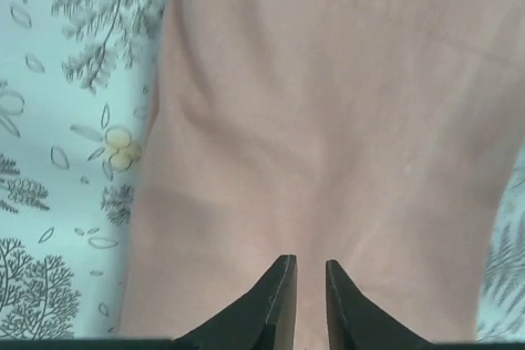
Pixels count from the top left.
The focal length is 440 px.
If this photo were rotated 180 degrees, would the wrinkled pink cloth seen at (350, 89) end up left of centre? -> yes
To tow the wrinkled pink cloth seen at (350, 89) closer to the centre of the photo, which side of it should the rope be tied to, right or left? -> left
